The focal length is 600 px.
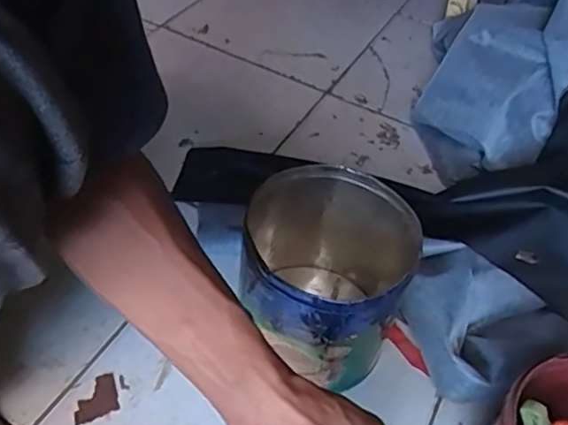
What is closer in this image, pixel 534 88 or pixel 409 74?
pixel 534 88

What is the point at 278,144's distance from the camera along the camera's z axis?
0.784 m

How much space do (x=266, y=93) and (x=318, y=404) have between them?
1.891 feet

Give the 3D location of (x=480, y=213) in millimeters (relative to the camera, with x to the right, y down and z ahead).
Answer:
(209, 1, 640)

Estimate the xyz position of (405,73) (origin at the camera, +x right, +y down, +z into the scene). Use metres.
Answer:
(0.193, -0.221, 0.954)

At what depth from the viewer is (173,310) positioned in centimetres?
38.9

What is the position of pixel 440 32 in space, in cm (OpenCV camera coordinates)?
(25.5, -29.4, 97.8)

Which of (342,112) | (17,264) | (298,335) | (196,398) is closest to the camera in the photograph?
(17,264)

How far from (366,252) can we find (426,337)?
0.101 metres

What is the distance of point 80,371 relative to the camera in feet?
1.815

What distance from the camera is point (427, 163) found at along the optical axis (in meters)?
0.792

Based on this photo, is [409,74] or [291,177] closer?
[291,177]

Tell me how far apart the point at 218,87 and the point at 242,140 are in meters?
0.108

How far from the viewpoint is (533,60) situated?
684 millimetres

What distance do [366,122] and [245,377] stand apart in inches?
21.07

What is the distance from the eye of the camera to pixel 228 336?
0.381 meters

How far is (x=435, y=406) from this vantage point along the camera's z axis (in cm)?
56.3

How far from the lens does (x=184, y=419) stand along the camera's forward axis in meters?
0.536

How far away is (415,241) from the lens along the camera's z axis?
52.7 cm

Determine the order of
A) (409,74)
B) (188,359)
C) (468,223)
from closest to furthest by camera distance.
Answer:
(188,359)
(468,223)
(409,74)

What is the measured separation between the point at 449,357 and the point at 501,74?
346 millimetres

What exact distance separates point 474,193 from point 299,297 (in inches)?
10.67
